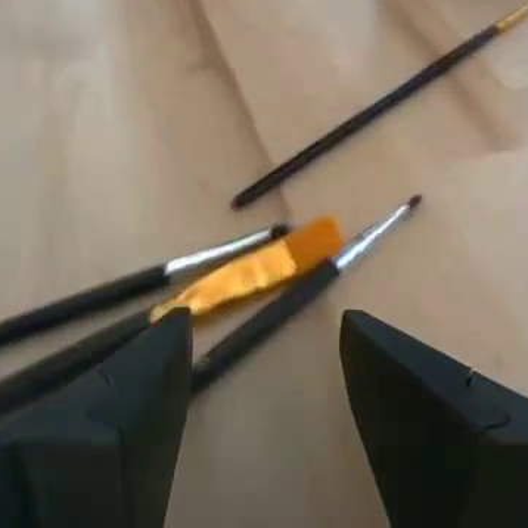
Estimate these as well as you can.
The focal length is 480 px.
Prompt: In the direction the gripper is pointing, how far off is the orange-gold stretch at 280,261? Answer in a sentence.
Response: Along the gripper's pointing direction, the orange-gold stretch at 280,261 lies ahead of the fingertips by 2.7 centimeters.

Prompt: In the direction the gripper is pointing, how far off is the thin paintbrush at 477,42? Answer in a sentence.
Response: Along the gripper's pointing direction, the thin paintbrush at 477,42 lies ahead of the fingertips by 10.7 centimeters.

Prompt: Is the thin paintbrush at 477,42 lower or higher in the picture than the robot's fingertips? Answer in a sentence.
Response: In the picture, the thin paintbrush at 477,42 appears higher than the robot's fingertips.

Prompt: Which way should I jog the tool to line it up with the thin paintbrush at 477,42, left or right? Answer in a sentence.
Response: With the gripper as reference, the thin paintbrush at 477,42 sits to the right.

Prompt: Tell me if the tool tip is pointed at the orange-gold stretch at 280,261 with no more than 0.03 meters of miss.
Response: yes

